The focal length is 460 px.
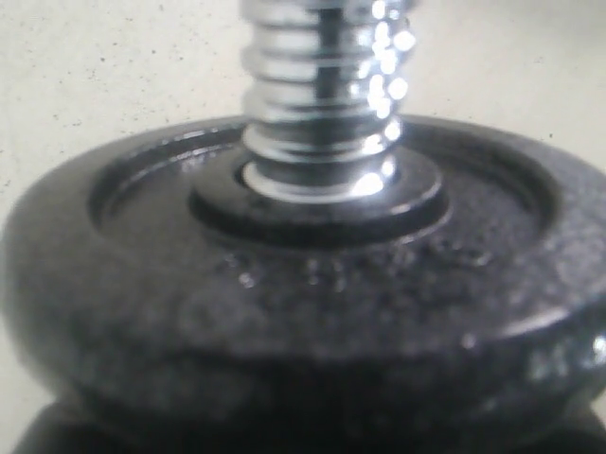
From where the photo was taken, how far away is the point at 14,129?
18.5 centimetres

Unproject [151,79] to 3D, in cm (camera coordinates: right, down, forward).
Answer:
(-6.1, -5.2, 19.3)

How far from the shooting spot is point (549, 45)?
0.723 feet

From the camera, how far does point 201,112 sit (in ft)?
0.646

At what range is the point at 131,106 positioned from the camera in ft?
0.629

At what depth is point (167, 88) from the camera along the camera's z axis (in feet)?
0.636

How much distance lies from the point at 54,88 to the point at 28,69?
12 mm

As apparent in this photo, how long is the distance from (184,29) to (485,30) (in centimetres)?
13.4

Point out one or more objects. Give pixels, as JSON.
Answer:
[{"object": "black cast-iron disc", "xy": [303, 313]}, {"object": "chrome threaded dumbbell bar", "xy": [322, 95]}]

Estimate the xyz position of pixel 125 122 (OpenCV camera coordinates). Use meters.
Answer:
(-0.072, -0.034, 0.192)

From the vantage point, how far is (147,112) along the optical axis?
0.633ft

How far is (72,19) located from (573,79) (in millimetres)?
223

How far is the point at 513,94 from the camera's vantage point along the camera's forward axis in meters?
0.217

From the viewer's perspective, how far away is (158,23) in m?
0.193

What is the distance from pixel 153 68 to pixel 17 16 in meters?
0.054
